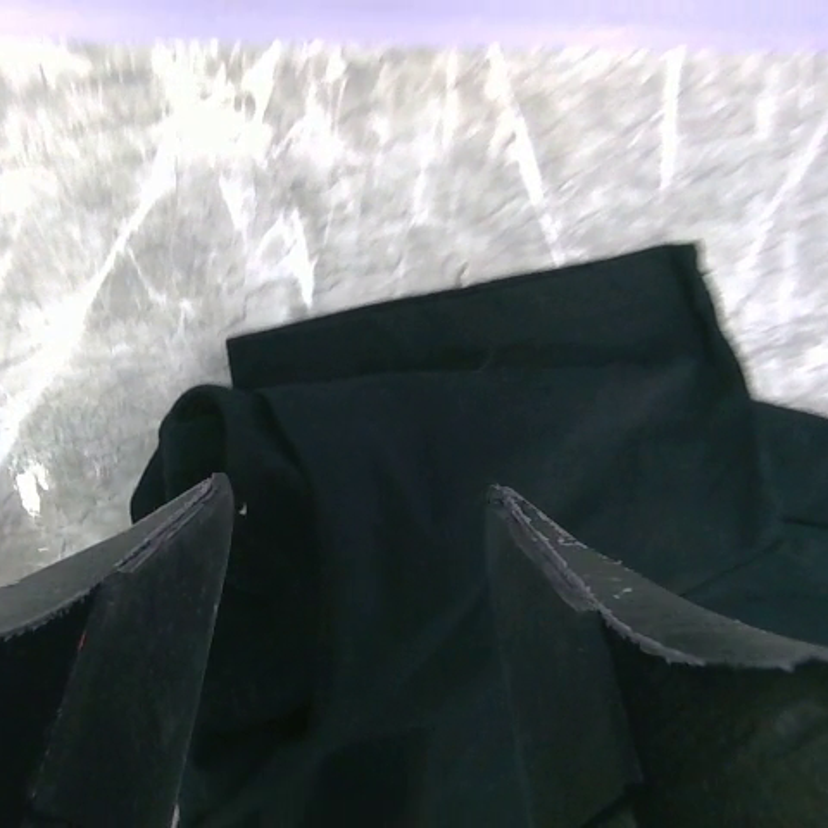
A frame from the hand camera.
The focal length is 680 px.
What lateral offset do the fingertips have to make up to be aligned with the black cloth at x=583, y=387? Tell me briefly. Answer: Around 8.0 cm right.
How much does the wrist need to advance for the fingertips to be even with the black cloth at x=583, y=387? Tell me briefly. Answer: About 9.1 cm, forward only.
